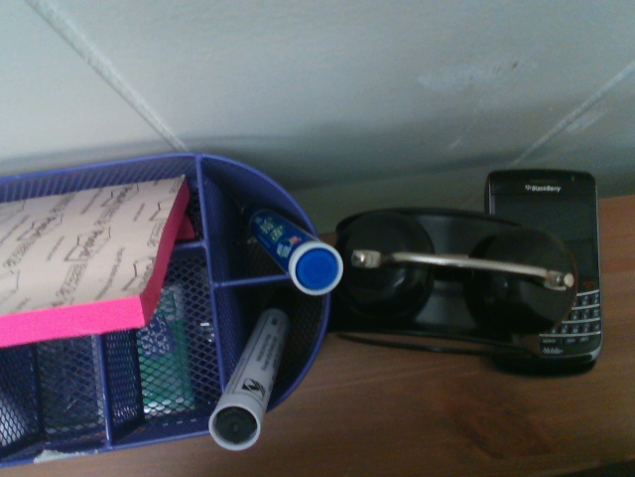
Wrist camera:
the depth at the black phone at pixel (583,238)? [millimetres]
about 325 mm
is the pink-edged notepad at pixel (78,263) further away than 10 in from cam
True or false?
false
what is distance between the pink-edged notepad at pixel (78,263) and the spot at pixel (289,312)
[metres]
about 0.117 m
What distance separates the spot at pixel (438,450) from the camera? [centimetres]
about 32.8 cm
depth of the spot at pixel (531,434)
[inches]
about 13.0 in
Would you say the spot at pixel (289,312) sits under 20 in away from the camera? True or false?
true
